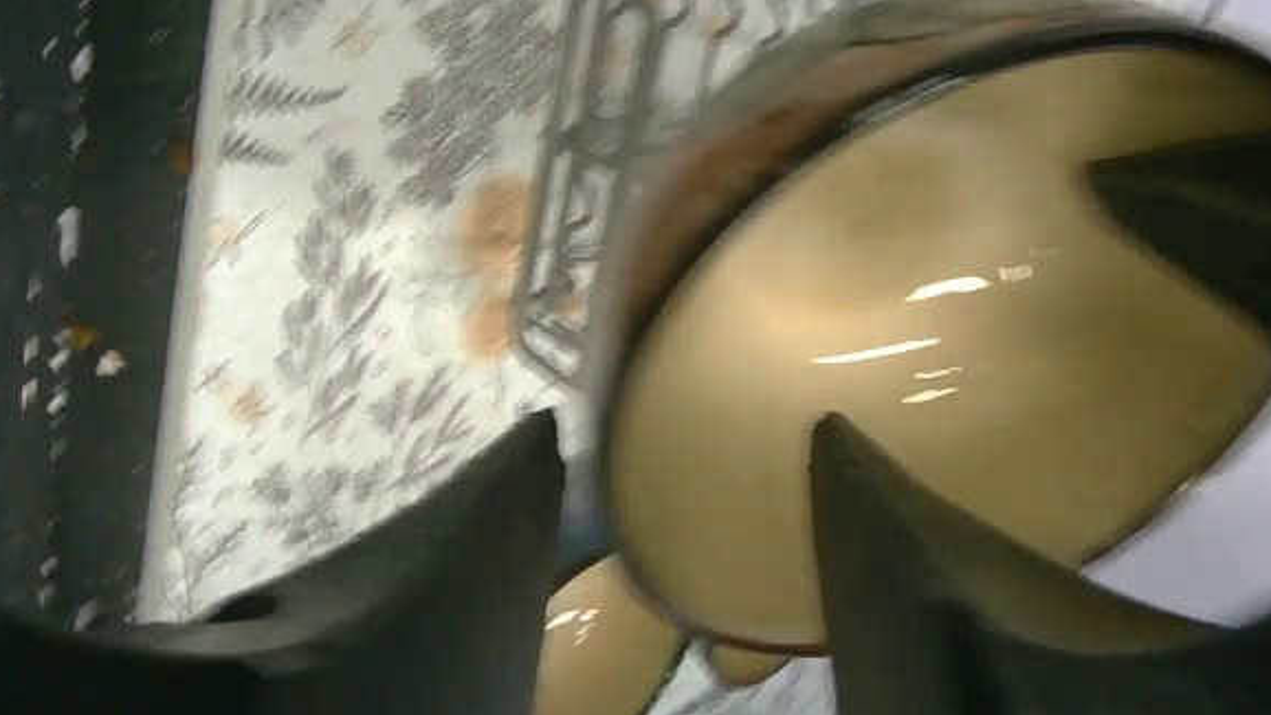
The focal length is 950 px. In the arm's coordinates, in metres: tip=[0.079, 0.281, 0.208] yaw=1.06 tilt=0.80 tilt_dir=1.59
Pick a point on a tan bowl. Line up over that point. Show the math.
Tan bowl: at (874, 269)
Going straight down, the gripper lands at: (640, 397)
Offset right in the image ≈ 0.071 m
Offset up in the image ≈ -0.004 m
Image right, in the arm's axes = (cos(yaw), sin(yaw)) = (cos(1.06), sin(1.06)) = (0.489, 0.872)
Image up, in the arm's axes = (-sin(yaw), cos(yaw)) = (-0.872, 0.489)
Move = offset right × image right + offset up × image up = 0.071 × (0.489, 0.872) + (-0.004) × (-0.872, 0.489) = (0.038, 0.060) m
Goal = tip + move = (0.079, 0.281) + (0.038, 0.060) = (0.117, 0.341) m
Distance to move = √(0.038² + 0.060²) = 0.071 m
Lined up before the move (within 0.02 m)? 0.071 ≥ 0.02, so no
